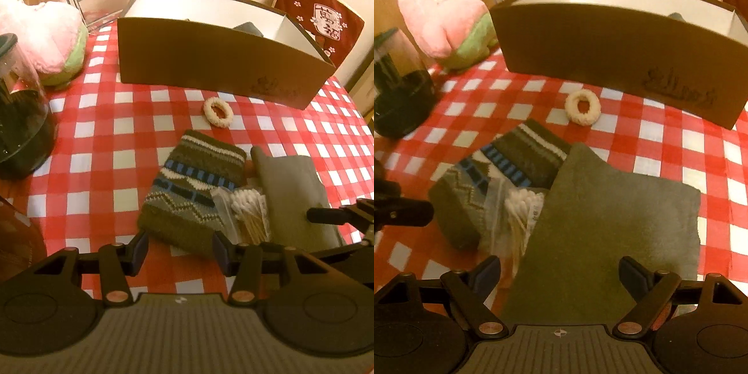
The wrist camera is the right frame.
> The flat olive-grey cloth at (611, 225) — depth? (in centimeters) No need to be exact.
18 cm.
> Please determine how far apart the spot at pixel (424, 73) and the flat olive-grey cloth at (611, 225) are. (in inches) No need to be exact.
13 in.
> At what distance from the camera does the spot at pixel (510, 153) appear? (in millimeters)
231 mm.
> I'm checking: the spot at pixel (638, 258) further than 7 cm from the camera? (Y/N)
Y.
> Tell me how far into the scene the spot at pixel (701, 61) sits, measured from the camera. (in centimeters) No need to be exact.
19 cm.
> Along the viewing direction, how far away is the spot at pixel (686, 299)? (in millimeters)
78 mm.
